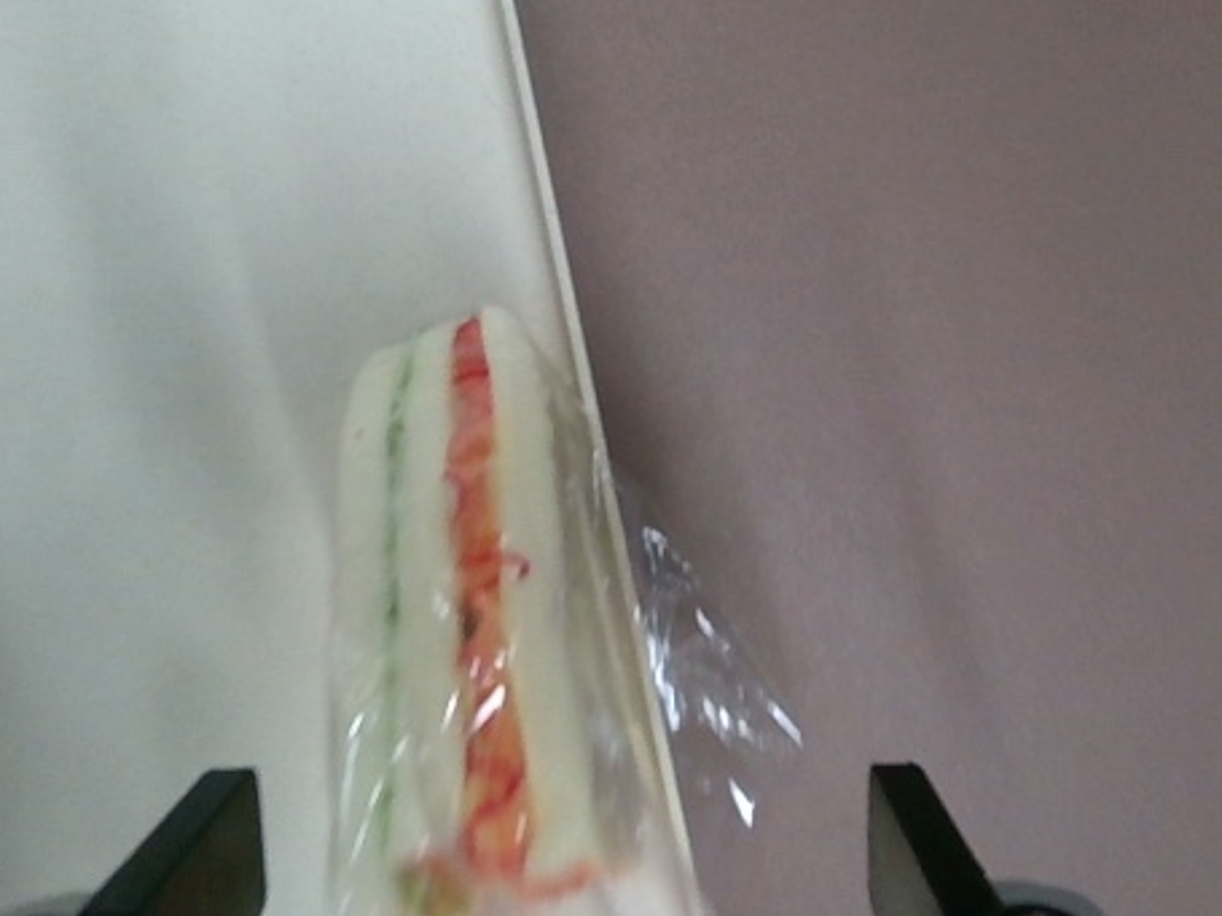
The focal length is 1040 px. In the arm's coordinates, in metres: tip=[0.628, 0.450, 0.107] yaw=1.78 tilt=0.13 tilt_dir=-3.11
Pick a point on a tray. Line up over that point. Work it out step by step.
Tray: pixel (154, 130)
Going straight down, the gripper lands at: (583, 720)
Error right in the picture ≈ -0.110 m
Error up in the picture ≈ 0.131 m
Picture right, in the arm's axes = (cos(yaw), sin(yaw)) = (cos(1.78), sin(1.78)) = (-0.208, 0.978)
Picture up, in the arm's axes = (-sin(yaw), cos(yaw)) = (-0.978, -0.208)
Move = error right × picture right + error up × picture up = -0.110 × (-0.208, 0.978) + 0.131 × (-0.978, -0.208) = (-0.105, -0.135) m
New position = tip + move = (0.628, 0.450) + (-0.105, -0.135) = (0.523, 0.315) m
Length of the move = √((-0.105)² + (-0.135)²) = 0.171 m
Lined up before the move (within 0.02 m)? 0.171 ≥ 0.02, so no
